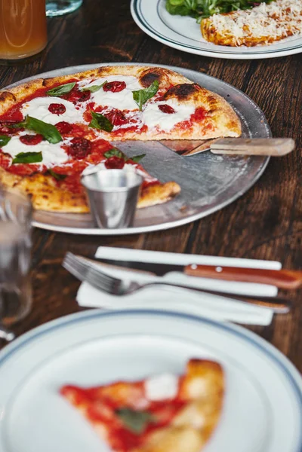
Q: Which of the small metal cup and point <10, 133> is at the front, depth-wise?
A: small metal cup
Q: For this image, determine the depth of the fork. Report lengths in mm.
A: 903
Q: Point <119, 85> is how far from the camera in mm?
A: 1318
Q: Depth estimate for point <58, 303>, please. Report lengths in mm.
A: 936
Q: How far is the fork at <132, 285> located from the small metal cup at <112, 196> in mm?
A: 115
